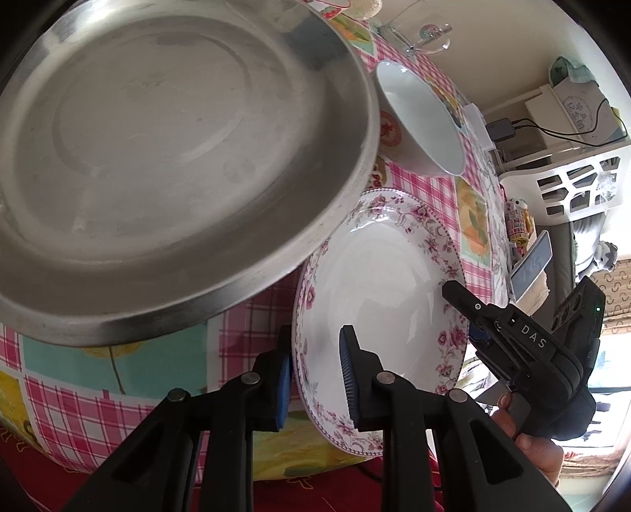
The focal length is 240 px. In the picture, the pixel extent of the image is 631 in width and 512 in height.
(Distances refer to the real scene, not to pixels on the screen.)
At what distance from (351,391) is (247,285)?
0.055 meters

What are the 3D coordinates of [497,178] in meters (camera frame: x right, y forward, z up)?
(0.426, 0.414, 0.217)

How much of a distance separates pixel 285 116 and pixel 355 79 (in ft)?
0.151

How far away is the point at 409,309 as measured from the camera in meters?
0.176

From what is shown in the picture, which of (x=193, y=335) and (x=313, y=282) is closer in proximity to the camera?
(x=193, y=335)

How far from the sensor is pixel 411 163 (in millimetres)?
151

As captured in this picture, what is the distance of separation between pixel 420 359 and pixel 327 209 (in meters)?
0.159

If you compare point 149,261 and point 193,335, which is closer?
point 149,261

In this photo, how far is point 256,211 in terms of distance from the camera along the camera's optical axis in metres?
0.098

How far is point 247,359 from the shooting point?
0.117 meters

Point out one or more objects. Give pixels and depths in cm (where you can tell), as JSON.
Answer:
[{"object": "large steel plate", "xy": [157, 156], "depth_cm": 8.0}, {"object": "white basket", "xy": [572, 190]}]

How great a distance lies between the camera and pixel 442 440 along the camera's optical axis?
2.30 inches

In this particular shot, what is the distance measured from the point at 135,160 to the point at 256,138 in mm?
61

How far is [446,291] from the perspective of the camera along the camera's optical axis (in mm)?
181

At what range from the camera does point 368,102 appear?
101 mm

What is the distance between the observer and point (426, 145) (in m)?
0.187

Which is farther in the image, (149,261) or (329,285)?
(329,285)

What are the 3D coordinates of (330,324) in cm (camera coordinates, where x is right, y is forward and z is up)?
(0.9, 13.8, -3.1)
